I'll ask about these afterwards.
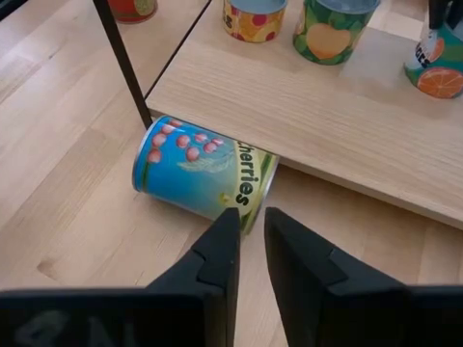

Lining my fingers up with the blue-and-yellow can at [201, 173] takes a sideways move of 0.029 metres to the left.
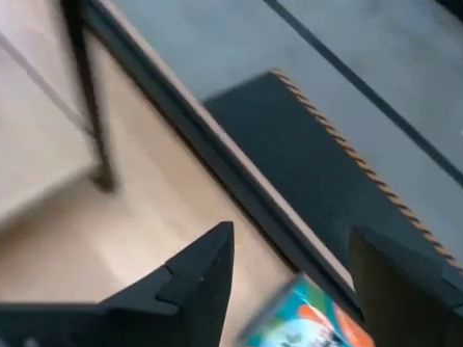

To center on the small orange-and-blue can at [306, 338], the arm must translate right.
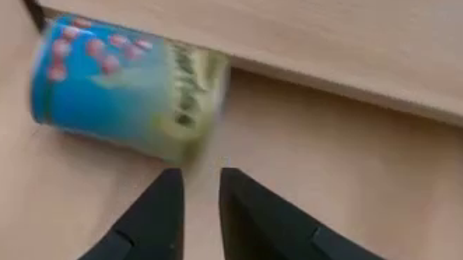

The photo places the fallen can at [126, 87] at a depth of 0.236 metres.
